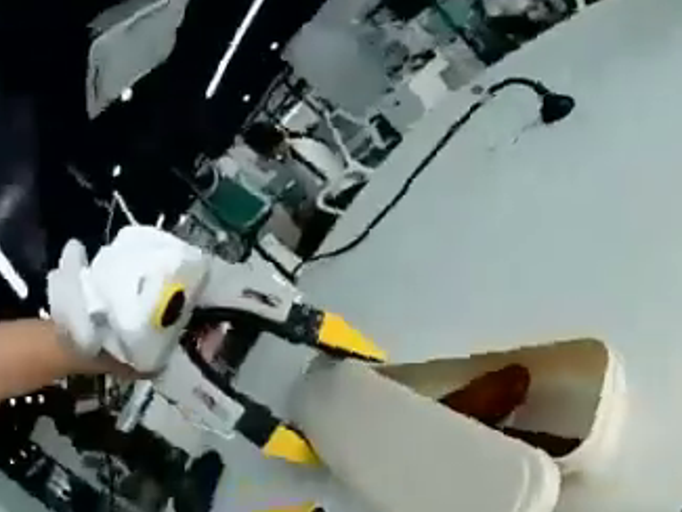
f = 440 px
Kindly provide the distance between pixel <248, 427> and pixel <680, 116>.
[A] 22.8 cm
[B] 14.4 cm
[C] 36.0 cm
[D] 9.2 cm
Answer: [C]
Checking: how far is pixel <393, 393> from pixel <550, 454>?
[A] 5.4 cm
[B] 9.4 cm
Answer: [B]
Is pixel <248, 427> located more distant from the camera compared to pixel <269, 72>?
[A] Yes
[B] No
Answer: [B]
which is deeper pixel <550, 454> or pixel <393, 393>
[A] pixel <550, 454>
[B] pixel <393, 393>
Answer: [B]
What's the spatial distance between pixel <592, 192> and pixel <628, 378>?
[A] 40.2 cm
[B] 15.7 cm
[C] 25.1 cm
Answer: [B]
